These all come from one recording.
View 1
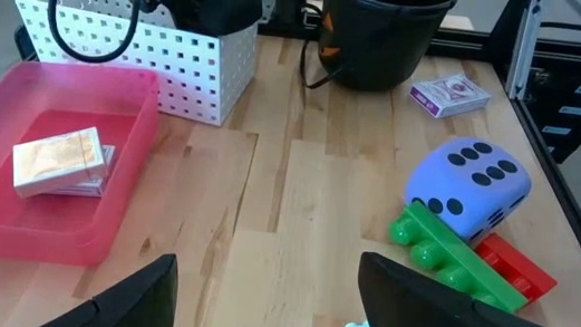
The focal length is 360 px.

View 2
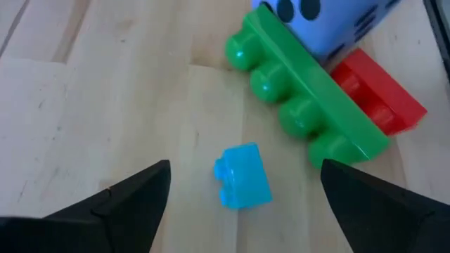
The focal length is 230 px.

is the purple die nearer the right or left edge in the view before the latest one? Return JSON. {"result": "right"}
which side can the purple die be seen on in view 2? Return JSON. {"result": "right"}
